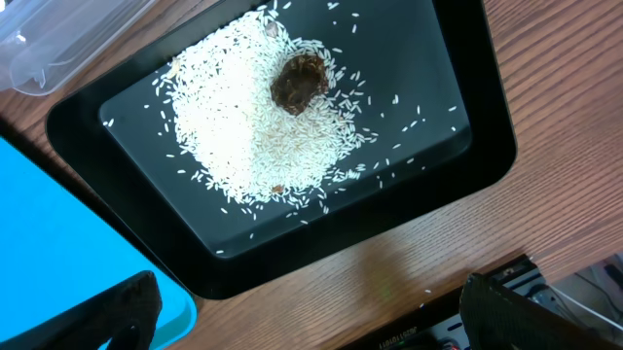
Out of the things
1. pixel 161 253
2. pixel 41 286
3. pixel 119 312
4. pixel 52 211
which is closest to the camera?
pixel 119 312

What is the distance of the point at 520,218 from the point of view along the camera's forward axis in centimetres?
29.2

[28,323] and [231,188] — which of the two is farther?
[28,323]

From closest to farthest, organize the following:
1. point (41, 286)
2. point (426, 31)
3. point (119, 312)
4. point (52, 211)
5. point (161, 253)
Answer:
1. point (119, 312)
2. point (426, 31)
3. point (161, 253)
4. point (52, 211)
5. point (41, 286)

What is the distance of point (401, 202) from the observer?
25.5 centimetres

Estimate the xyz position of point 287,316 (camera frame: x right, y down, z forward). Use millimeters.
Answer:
(-23, 152, 336)

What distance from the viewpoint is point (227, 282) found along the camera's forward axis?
27.7cm

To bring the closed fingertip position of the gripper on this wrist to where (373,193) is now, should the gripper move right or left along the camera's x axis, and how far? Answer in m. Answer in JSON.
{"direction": "right", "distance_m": 0.055}

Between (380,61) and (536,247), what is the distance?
247mm

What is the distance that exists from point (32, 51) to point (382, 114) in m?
0.244

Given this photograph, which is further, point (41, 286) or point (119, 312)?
point (41, 286)

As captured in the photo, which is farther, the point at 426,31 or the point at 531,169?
the point at 531,169

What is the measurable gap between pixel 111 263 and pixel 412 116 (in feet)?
0.981

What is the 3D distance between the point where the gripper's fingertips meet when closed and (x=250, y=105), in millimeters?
166

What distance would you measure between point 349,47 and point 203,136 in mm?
126

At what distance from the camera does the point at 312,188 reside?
26.5cm

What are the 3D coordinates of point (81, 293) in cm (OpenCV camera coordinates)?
(-22.4, 11.8, 30.8)

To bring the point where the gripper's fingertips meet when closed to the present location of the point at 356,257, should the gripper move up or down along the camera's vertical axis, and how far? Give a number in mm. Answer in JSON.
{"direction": "down", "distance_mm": 45}

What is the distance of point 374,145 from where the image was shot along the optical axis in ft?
0.821

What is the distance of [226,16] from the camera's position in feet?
0.669

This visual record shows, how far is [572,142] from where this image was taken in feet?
0.851

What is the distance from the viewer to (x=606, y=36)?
0.735ft

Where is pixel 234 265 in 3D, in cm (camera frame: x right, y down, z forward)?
(-6.9, 8.5, 29.0)

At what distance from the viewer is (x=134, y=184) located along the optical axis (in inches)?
9.80

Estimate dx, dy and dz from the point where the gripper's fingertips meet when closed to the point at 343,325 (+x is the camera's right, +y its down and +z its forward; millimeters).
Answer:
(38, 132, 251)

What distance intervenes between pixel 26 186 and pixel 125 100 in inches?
4.68

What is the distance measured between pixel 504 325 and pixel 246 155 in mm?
205
